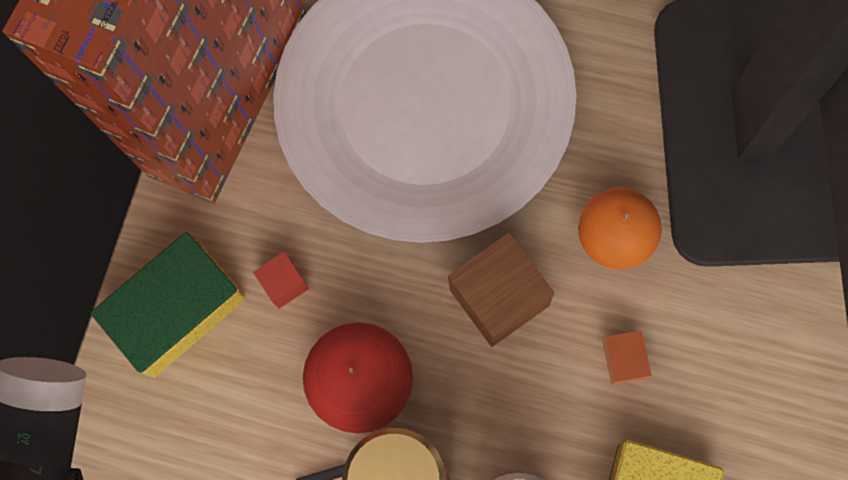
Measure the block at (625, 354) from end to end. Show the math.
Physical size ≈ 3.5 cm
Opposite edges: (621, 334), (631, 381)
Apparent size = √((631 - 621)² + (381 - 334)²) = 48 px
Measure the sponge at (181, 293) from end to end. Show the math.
Physical size ≈ 9.4 cm
Opposite edges: (118, 348), (216, 264)
Apparent size = √((216 - 118)² + (348 - 264)²) = 129 px
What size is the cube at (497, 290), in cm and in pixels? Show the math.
Physical size ≈ 5.9 cm
Opposite edges: (467, 313), (533, 265)
Apparent size = √((533 - 467)² + (313 - 265)²) = 82 px
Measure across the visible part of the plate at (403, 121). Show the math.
Physical size ≈ 23.3 cm
Opposite edges: (275, 121), (573, 121)
Apparent size = 573 - 275 = 298 px
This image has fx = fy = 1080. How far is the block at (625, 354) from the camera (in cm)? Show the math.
Distance = focal length · physical size / apparent size = 1080 · 3.5 / 48 = 78.8 cm
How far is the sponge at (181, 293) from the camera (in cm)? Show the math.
Distance = focal length · physical size / apparent size = 1080 · 9.4 / 129 = 78.7 cm
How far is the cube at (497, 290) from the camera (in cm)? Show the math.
Distance = focal length · physical size / apparent size = 1080 · 5.9 / 82 = 77.7 cm
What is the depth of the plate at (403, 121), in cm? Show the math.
Distance = focal length · physical size / apparent size = 1080 · 23.3 / 298 = 84.4 cm
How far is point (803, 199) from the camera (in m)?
0.823
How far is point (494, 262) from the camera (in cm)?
77.7
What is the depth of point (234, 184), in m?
0.858
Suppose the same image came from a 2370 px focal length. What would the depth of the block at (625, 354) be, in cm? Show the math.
Distance = focal length · physical size / apparent size = 2370 · 3.5 / 48 = 172.8 cm
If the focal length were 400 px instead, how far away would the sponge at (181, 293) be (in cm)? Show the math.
Distance = focal length · physical size / apparent size = 400 · 9.4 / 129 = 29.1 cm
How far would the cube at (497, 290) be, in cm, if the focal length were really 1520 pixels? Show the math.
Distance = focal length · physical size / apparent size = 1520 · 5.9 / 82 = 109.4 cm
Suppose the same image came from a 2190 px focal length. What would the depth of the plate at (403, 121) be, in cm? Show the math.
Distance = focal length · physical size / apparent size = 2190 · 23.3 / 298 = 171.2 cm
